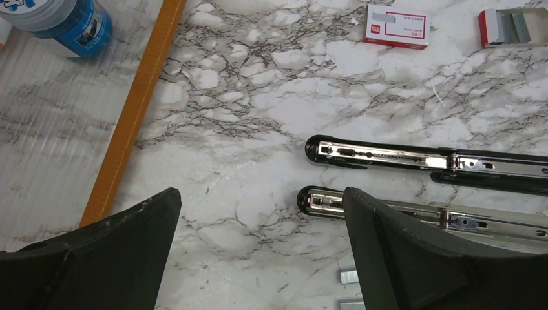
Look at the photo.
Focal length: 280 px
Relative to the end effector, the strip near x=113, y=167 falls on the left.
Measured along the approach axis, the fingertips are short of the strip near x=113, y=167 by 8.0 centimetres.
